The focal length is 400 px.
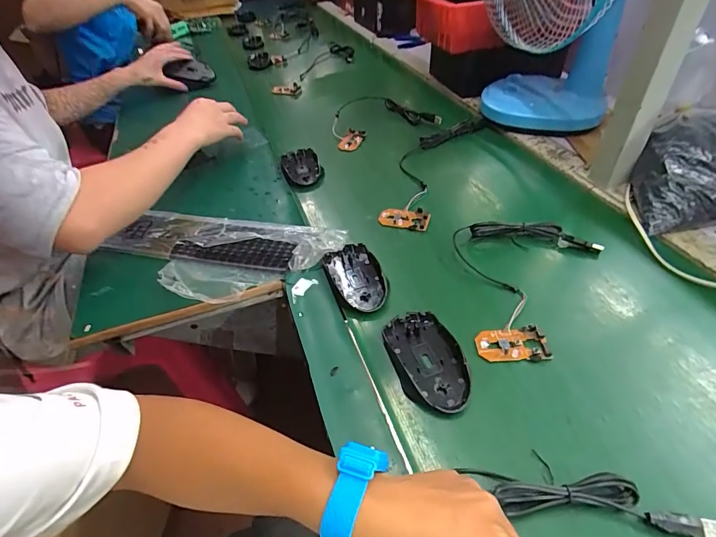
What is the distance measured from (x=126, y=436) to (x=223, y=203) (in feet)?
1.281

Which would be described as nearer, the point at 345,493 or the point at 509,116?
the point at 345,493

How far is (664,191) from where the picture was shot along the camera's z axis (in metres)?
0.514

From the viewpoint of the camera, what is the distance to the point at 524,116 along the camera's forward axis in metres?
0.753

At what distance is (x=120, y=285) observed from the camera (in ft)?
1.670

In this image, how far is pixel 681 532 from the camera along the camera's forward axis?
0.279m

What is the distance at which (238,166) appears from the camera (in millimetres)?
715

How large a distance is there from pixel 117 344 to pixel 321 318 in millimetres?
251

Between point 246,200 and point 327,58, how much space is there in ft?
2.483

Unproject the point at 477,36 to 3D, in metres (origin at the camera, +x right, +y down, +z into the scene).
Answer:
(0.237, -0.462, 0.812)

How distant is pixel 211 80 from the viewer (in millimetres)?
1034

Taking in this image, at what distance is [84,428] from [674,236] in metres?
0.646

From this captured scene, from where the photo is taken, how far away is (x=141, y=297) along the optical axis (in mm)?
509

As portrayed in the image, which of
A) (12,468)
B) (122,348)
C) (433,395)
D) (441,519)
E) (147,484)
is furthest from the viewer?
(122,348)

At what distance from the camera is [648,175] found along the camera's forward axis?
1.751 feet

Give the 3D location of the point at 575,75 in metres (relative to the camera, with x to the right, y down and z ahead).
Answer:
(0.387, -0.343, 0.728)

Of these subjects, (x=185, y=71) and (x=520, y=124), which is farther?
(x=185, y=71)

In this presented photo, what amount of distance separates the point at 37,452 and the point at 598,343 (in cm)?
47.1

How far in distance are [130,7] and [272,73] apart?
37.9 cm

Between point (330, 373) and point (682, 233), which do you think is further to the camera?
point (682, 233)

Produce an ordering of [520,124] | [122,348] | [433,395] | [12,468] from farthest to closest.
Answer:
[520,124] → [122,348] → [433,395] → [12,468]

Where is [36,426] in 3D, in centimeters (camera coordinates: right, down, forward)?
(-22.0, 10.9, 27.4)

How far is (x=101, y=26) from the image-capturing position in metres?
1.112
